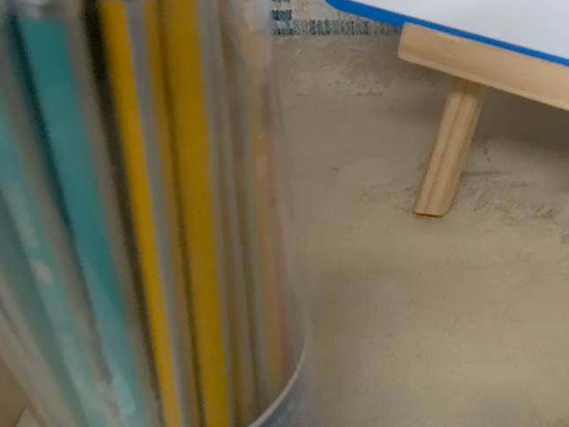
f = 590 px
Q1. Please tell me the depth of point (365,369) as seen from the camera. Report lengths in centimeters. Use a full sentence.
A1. From where the picture was taken, point (365,369) is about 23.4 cm away.

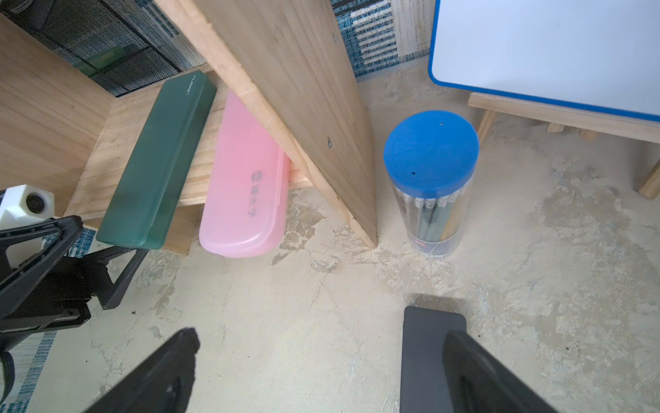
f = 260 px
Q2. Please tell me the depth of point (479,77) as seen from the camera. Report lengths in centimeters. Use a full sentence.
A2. From where the picture was taken, point (479,77) is about 33.3 cm away.

